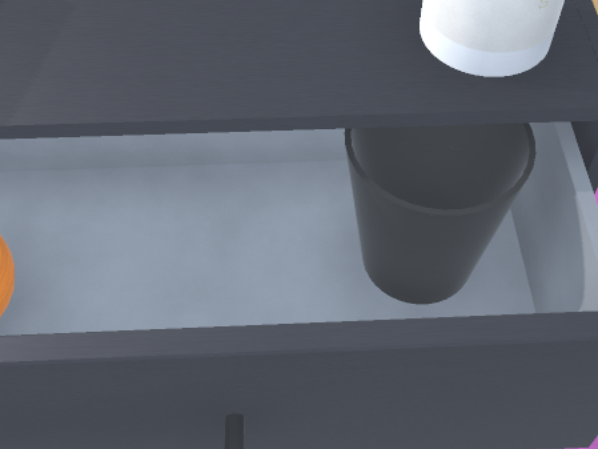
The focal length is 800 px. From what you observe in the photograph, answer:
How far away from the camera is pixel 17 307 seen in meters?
0.438

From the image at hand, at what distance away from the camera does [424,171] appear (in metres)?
0.441

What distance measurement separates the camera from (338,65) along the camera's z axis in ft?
1.185

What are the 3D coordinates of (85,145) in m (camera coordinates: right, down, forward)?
(-0.126, -0.047, 0.474)

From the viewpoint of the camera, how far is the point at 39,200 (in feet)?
1.569

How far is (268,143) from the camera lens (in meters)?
0.477

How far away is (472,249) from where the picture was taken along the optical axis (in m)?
0.383

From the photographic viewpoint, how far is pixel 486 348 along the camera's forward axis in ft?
0.972

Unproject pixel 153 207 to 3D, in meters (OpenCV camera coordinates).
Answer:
(-0.086, -0.011, 0.474)

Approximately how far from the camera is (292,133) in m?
0.471
